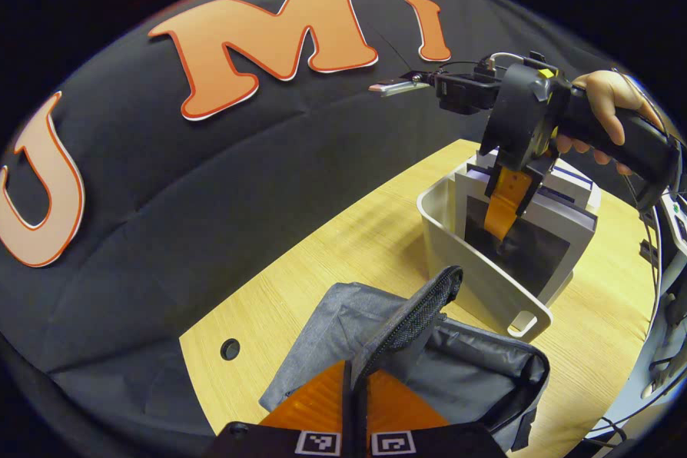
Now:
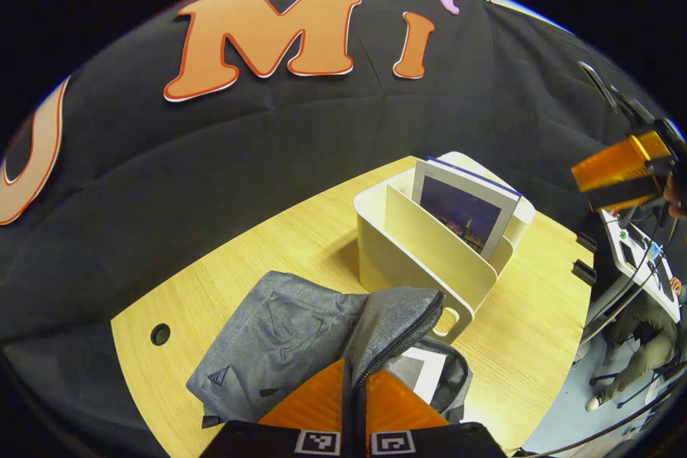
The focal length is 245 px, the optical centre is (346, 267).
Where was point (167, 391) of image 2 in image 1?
[238, 405]
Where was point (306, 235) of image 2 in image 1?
[368, 236]
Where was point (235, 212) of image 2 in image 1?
[292, 221]
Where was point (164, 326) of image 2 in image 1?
[233, 341]
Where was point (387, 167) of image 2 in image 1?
[440, 154]
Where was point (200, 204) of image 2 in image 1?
[254, 217]
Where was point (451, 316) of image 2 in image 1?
[527, 316]
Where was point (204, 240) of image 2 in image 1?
[265, 252]
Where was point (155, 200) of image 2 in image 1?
[205, 221]
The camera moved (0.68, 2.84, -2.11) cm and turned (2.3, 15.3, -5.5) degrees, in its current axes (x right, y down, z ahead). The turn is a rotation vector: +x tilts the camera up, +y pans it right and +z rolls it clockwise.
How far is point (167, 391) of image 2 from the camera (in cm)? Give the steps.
Match in image 1: (238, 405)
Lens distortion: too large to triangulate
Depth by eye ~ 32.2 cm
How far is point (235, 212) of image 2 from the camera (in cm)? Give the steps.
Match in image 1: (292, 221)
Lens distortion: too large to triangulate
Depth by eye ~ 52.2 cm
